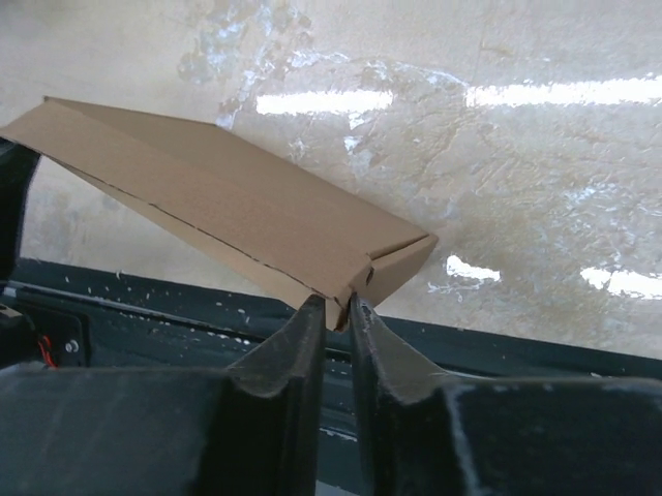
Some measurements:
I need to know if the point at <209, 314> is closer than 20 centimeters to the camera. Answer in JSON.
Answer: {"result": false}
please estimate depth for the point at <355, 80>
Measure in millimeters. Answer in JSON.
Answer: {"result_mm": 275}
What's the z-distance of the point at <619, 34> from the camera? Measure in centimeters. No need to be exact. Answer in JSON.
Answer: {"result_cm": 21}
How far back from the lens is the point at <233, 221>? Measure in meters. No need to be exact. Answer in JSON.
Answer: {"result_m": 0.17}
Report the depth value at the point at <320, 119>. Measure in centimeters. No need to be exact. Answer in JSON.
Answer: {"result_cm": 29}
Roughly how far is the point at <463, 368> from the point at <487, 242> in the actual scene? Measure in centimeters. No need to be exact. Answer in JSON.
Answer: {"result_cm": 9}
